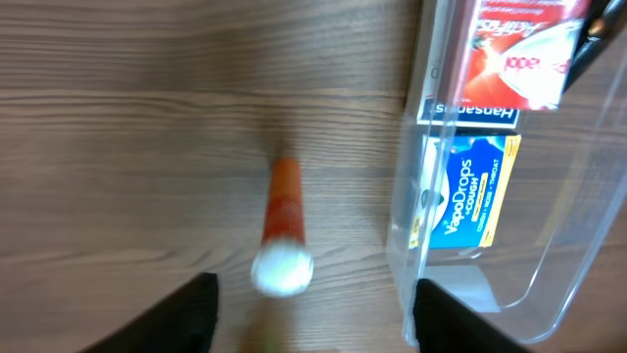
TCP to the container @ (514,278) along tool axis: 21.3 cm
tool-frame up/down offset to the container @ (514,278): 20.0 cm down
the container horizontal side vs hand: right
